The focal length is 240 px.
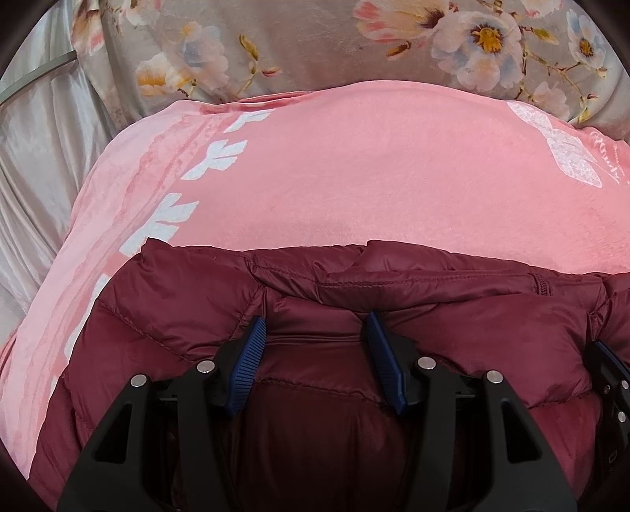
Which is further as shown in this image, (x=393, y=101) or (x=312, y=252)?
(x=393, y=101)

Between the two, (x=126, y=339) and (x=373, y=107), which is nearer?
(x=126, y=339)

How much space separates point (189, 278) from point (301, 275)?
0.062 meters

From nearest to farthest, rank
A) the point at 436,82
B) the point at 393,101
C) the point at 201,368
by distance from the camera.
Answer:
the point at 201,368
the point at 393,101
the point at 436,82

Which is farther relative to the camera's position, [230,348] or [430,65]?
[430,65]

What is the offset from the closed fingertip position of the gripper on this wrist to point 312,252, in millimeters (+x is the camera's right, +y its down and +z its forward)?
(-1, -37, 9)

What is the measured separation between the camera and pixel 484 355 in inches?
3.04

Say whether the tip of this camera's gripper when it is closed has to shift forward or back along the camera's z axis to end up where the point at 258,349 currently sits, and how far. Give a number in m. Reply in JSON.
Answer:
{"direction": "back", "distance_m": 0.029}

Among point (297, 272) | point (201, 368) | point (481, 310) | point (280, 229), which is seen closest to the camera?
point (201, 368)

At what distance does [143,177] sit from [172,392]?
1.371 ft

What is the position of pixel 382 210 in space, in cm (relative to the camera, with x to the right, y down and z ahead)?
(5.6, -3.8, 19.3)

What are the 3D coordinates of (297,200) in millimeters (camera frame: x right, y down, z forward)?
(-17, -52, 225)

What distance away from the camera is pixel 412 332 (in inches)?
3.99

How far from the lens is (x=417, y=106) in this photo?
29.3cm

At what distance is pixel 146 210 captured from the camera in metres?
0.290

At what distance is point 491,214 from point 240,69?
1.727ft

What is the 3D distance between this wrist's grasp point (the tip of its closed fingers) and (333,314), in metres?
0.017

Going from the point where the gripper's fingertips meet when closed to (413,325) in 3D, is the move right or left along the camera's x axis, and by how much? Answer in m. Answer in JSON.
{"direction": "right", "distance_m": 0.047}

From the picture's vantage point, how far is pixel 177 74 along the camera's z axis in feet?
1.258

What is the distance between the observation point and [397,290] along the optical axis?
108 millimetres

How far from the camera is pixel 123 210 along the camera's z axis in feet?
1.037

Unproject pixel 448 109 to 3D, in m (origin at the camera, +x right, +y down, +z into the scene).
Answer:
(0.204, -0.223, 0.278)

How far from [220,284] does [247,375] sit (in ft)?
0.182

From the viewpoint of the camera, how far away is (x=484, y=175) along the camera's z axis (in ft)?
0.643

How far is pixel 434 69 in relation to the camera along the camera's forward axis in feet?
1.074

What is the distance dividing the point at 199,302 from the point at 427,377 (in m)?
0.109

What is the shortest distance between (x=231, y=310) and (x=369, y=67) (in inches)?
19.09
